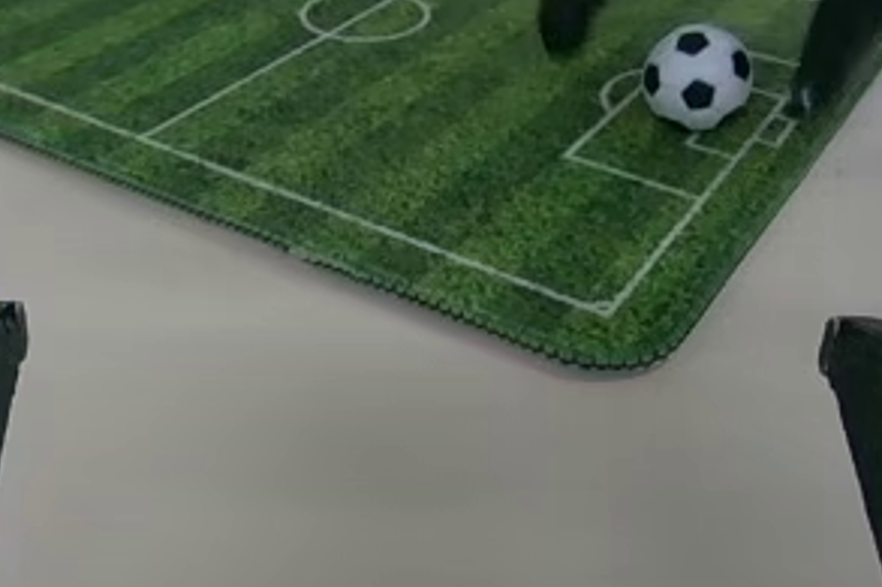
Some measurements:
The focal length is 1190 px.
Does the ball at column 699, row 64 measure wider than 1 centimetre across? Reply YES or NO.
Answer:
YES.
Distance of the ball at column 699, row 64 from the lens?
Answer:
24.8 centimetres.
